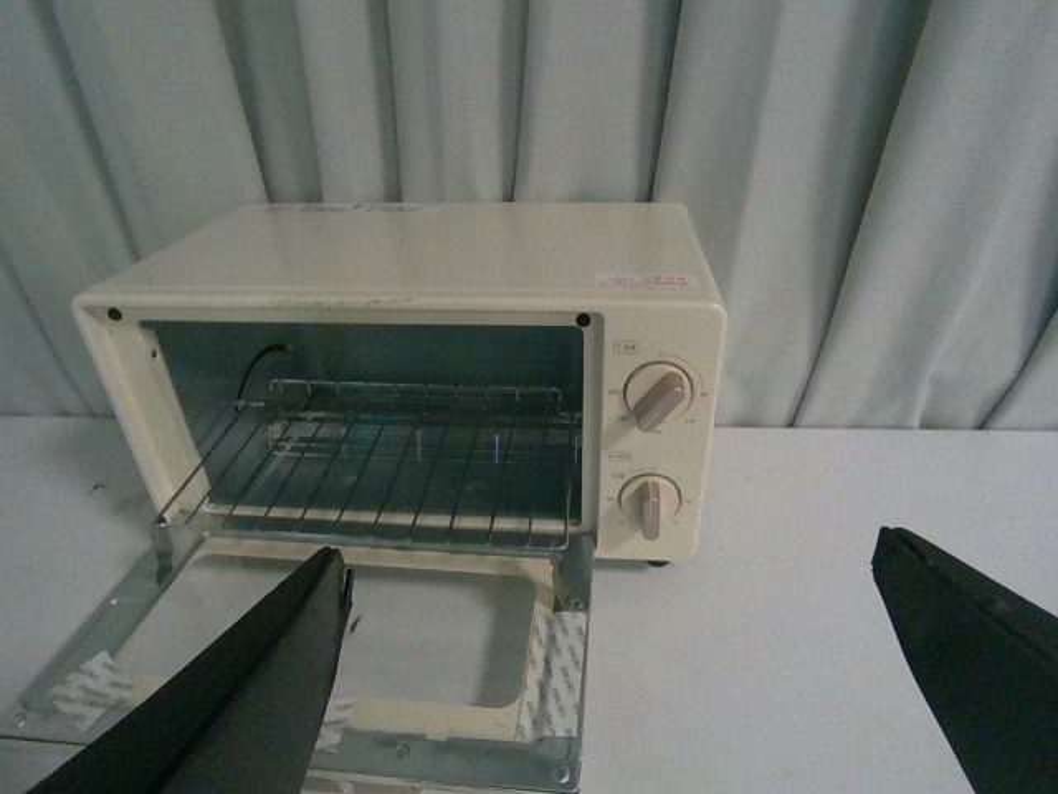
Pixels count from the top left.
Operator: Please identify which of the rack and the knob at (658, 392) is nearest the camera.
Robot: The knob.
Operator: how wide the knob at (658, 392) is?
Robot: 34 mm.
